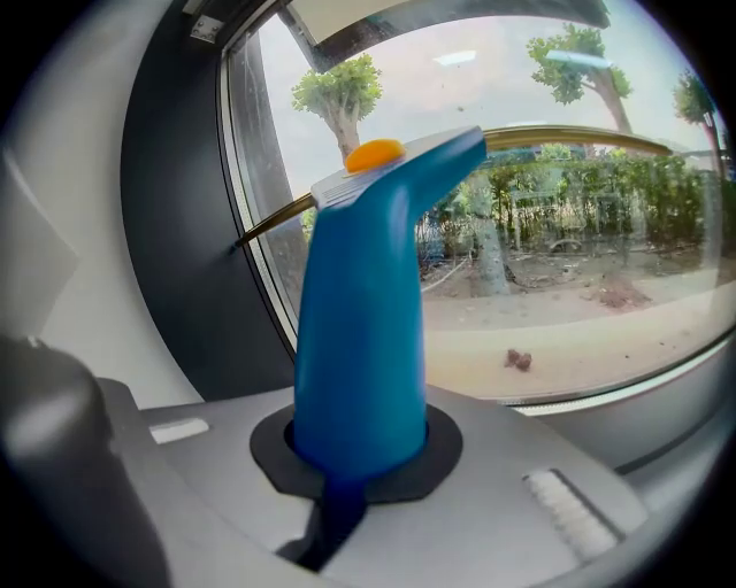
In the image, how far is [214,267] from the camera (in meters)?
0.14

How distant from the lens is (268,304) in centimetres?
19.2

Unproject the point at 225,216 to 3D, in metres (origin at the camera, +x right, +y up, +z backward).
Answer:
(-0.150, 0.078, -0.149)

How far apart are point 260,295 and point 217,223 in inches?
3.63

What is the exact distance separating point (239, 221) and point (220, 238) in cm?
3.1

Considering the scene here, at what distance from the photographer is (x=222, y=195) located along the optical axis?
14.3 centimetres

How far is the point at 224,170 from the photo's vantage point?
0.461 ft

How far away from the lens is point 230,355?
0.14 metres

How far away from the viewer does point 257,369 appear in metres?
0.17

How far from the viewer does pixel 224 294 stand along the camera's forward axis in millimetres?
148

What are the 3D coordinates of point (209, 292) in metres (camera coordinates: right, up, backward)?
(-0.150, -0.003, -0.134)

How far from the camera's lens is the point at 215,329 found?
13.6 centimetres

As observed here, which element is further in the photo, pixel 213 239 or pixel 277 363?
pixel 277 363

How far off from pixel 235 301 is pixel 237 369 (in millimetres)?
72

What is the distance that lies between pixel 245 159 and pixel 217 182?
0.160 feet
